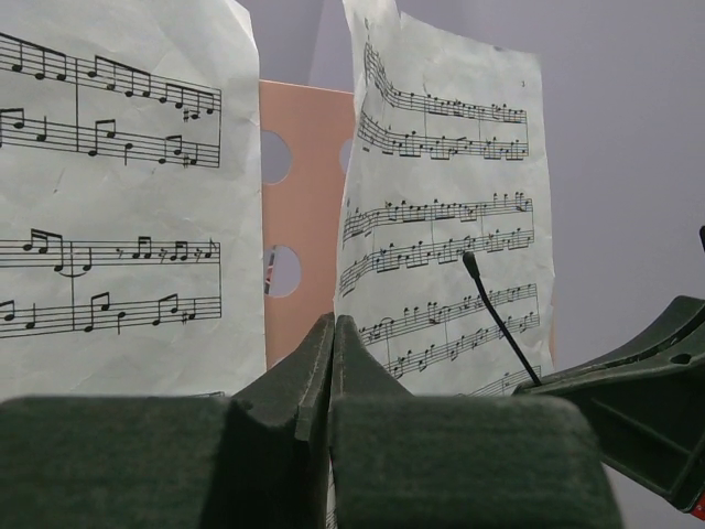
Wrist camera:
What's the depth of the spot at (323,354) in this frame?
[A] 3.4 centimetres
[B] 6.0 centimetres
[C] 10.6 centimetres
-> [C]
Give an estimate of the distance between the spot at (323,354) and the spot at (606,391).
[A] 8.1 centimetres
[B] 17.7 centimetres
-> [B]
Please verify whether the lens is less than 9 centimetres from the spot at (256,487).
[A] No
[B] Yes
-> [B]
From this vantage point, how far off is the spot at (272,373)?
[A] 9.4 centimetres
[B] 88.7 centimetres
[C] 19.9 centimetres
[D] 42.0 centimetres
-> [A]
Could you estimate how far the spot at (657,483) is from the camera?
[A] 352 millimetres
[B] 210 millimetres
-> [B]
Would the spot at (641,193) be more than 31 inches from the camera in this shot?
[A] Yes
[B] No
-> [B]
